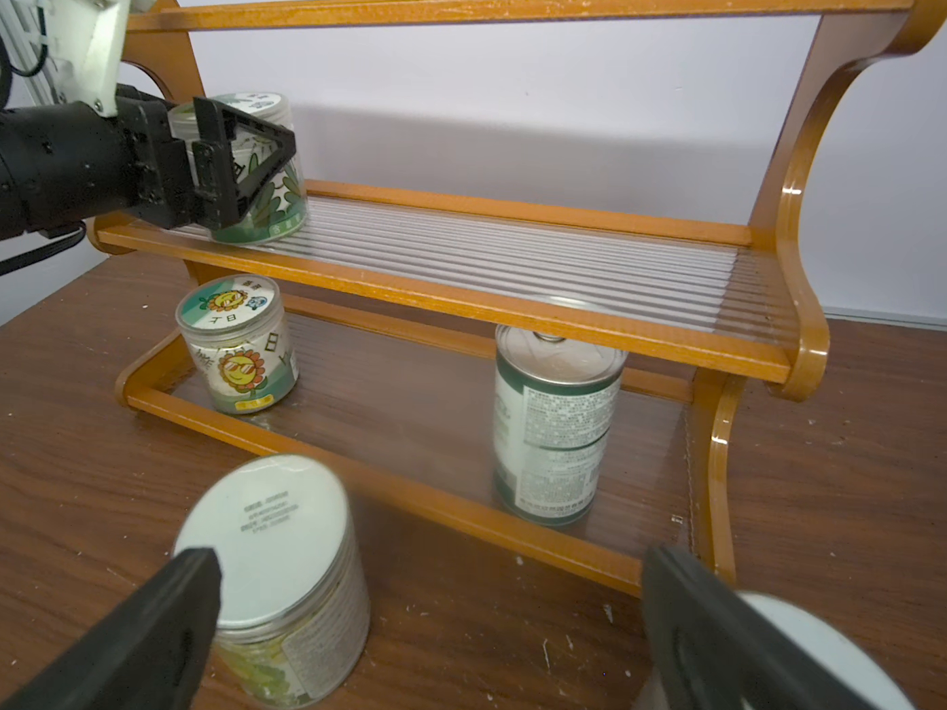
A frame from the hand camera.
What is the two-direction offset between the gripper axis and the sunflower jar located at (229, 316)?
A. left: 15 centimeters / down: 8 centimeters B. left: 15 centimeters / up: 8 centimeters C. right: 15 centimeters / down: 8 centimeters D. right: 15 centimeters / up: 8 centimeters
A. left: 15 centimeters / down: 8 centimeters

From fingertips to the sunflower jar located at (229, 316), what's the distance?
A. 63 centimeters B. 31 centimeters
B. 31 centimeters

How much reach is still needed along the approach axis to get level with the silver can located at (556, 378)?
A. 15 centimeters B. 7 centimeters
A. 15 centimeters

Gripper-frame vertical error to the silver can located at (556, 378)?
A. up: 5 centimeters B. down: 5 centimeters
B. down: 5 centimeters

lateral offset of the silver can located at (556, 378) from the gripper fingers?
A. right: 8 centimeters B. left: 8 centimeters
A. right: 8 centimeters

